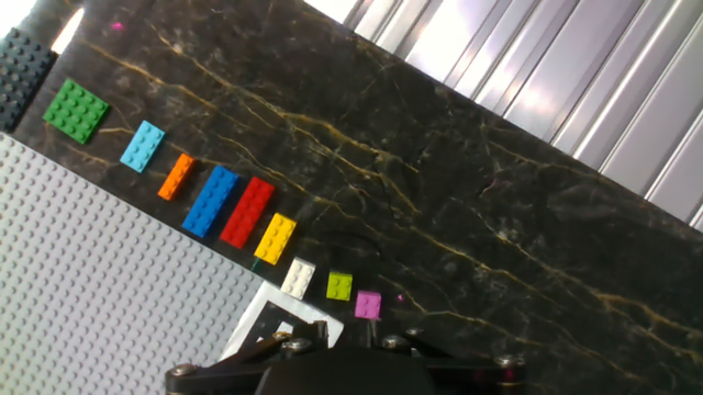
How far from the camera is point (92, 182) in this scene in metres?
0.34

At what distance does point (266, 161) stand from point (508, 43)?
0.19 meters

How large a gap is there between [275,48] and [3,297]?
0.25m

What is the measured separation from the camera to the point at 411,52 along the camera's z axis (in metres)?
0.34

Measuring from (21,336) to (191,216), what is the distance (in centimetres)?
14.4

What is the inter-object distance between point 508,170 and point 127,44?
0.27 meters

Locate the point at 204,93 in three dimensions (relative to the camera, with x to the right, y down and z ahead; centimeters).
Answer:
(-10.2, -6.7, 33.8)

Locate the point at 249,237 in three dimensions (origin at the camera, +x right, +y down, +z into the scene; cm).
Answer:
(-7.2, 3.1, 34.2)

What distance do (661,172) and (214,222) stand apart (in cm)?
31.6

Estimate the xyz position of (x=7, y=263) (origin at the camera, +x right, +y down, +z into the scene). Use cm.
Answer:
(-23.6, 4.8, 33.7)

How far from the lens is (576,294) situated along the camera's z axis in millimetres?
354

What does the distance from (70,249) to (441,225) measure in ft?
0.83

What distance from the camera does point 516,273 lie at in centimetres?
35.2

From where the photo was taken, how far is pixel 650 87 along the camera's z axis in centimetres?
35.1

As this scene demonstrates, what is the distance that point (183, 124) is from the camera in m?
0.34

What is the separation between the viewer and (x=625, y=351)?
357mm

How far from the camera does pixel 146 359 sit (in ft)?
1.13

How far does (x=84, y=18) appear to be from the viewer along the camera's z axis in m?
0.33
